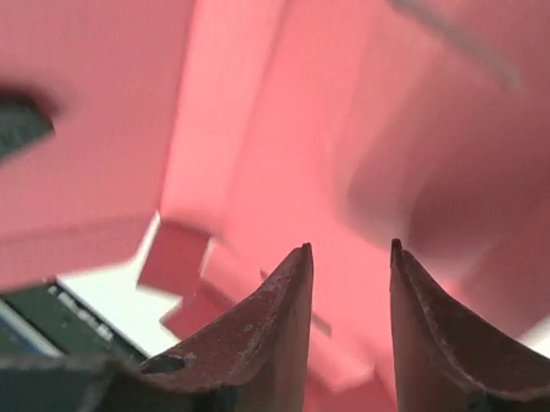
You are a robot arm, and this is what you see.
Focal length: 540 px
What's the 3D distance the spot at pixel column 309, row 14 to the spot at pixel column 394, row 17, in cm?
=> 2.2 cm
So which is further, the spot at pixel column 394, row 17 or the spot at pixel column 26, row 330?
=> the spot at pixel column 26, row 330
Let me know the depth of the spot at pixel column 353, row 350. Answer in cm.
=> 17.0 cm
